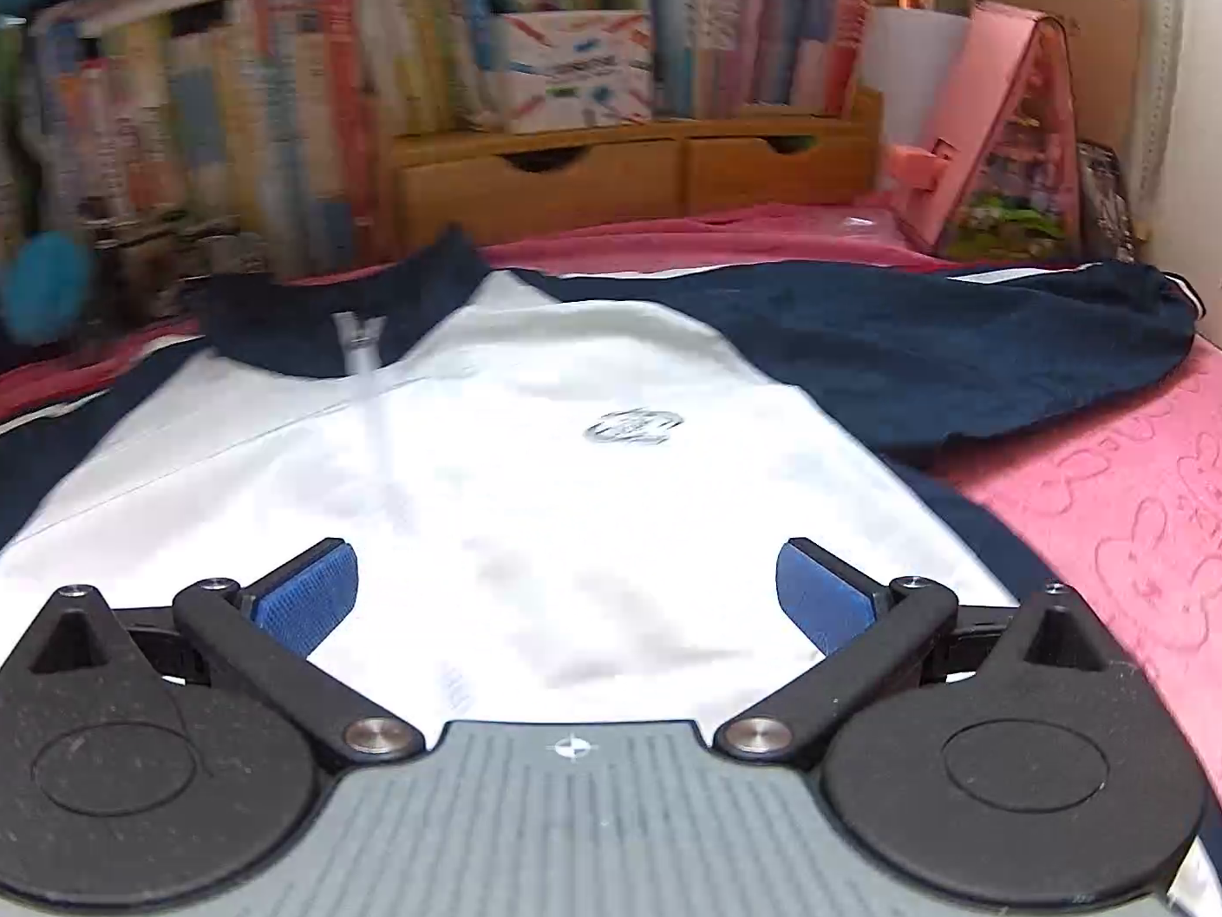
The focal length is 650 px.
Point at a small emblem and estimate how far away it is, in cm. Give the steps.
Location: (631, 426)
Edges: (593, 424), (674, 428)
Apparent span = √((674 − 593)² + (428 − 424)²) = 81 px
Real span ≈ 3.6 cm
Depth = focal length × real span / apparent span = 650 × 3.6 / 81 = 28.9 cm
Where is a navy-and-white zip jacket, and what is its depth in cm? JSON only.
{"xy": [505, 454], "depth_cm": 26.2}
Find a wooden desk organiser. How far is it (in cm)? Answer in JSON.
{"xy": [634, 174], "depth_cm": 50.8}
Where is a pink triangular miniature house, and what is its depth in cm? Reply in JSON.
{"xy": [1007, 148], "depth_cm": 44.1}
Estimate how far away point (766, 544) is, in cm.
22.5
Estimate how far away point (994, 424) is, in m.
0.27
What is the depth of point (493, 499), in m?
0.24
